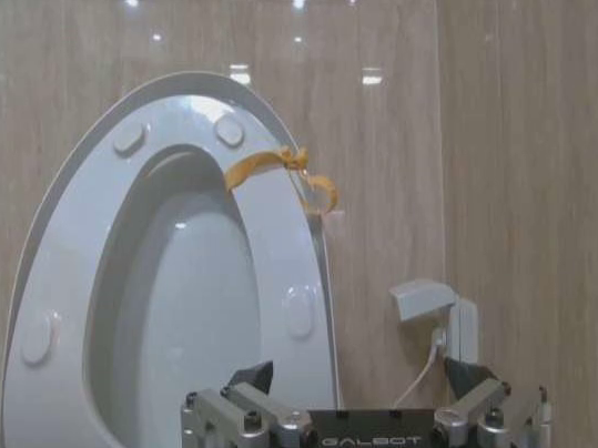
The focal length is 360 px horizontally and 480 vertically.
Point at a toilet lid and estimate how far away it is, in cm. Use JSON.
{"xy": [162, 283], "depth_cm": 48.7}
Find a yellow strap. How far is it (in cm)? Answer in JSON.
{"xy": [295, 162], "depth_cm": 46.2}
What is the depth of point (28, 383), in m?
0.37
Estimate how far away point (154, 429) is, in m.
0.45
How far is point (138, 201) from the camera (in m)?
0.46
